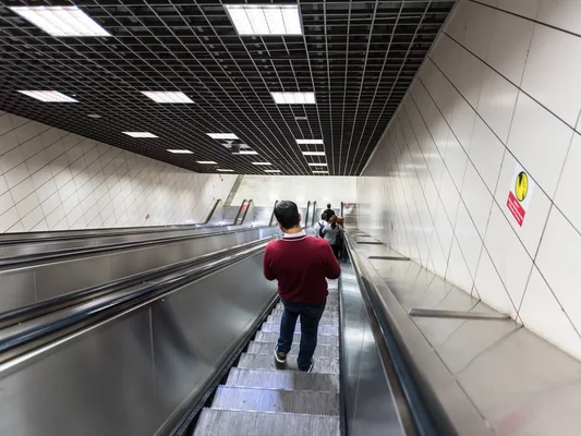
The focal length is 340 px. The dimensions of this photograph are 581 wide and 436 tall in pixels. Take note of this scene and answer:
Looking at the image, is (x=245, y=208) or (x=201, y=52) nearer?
(x=201, y=52)

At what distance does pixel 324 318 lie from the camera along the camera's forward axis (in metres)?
4.95

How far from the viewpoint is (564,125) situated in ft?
4.93

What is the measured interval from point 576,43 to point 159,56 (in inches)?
163

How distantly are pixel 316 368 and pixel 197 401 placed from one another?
1286 mm

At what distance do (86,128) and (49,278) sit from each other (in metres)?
6.26

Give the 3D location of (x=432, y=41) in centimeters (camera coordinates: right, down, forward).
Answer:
(150, -186, 356)

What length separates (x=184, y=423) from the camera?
6.94ft

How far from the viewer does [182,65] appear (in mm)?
4487

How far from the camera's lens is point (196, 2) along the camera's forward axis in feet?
9.94

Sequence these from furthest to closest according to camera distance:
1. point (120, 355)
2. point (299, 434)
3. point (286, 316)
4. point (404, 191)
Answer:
point (404, 191), point (286, 316), point (299, 434), point (120, 355)

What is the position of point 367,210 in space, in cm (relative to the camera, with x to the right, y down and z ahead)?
(268, -24, 1170)

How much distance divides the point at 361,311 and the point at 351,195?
19.2m

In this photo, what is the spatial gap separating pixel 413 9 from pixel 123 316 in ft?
10.7

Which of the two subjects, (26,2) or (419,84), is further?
(419,84)

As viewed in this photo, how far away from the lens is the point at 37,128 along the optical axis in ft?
27.5

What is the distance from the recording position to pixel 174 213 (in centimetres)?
1549

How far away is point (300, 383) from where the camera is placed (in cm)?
279

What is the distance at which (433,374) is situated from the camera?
3.06 ft

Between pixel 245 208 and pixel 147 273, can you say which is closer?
pixel 147 273

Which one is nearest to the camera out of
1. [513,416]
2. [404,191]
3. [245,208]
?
[513,416]

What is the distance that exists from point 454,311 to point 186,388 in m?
1.78

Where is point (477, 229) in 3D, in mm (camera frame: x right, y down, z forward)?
(1328, 82, 2376)
